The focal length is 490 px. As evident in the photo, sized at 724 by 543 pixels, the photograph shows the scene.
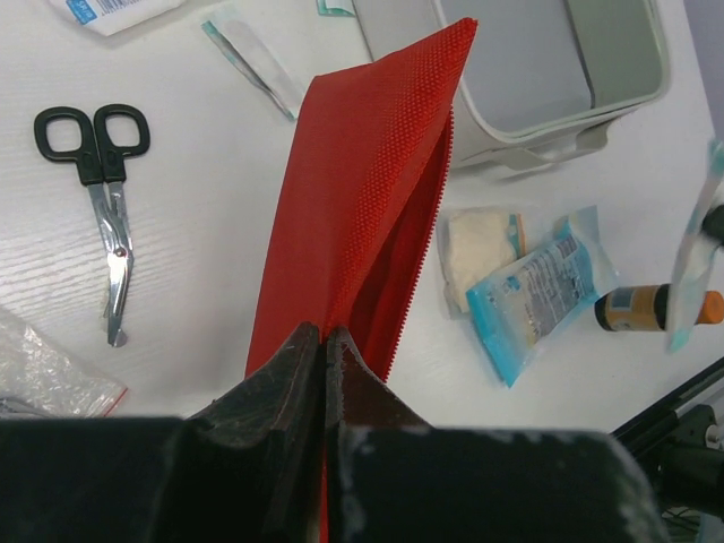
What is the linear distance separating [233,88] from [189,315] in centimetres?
15.7

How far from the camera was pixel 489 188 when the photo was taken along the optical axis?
43.9 cm

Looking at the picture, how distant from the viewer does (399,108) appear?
13.4 centimetres

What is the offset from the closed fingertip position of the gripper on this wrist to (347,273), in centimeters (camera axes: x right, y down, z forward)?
(0.7, -1.8, -1.7)

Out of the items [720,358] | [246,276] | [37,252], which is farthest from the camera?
[720,358]

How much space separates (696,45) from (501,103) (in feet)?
1.288

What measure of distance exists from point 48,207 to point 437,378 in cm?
29.5

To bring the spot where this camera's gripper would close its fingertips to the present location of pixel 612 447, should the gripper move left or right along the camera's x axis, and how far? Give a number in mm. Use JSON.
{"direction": "right", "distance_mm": 28}

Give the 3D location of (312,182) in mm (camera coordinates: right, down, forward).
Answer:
(-16, -29, 162)

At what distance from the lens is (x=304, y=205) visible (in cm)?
16.3

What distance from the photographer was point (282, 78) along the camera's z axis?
0.348m

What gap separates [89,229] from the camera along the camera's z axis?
0.928 feet

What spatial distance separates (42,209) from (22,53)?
0.091 m

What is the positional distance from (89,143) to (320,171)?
0.198 m

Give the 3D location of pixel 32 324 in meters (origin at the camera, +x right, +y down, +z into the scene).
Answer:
(-0.185, 0.029, 0.265)

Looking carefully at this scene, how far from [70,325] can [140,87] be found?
6.01 inches

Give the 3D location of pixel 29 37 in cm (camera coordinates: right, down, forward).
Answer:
(-19.3, -13.6, 27.6)

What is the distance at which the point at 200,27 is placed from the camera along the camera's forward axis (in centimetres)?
32.6

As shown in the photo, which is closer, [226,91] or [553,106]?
[226,91]

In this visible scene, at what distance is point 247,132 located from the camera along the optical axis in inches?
13.21

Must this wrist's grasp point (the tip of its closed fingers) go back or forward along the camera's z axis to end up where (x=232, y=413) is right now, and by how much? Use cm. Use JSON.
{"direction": "back", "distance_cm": 7.1}

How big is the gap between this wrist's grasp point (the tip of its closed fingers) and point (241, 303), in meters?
0.188

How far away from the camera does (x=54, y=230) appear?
0.899 feet

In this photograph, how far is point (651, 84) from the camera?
45.1cm

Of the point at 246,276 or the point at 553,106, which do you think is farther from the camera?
the point at 553,106

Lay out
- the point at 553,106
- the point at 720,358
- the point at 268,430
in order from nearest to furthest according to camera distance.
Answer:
the point at 268,430 < the point at 553,106 < the point at 720,358

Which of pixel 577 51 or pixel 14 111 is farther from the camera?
pixel 577 51
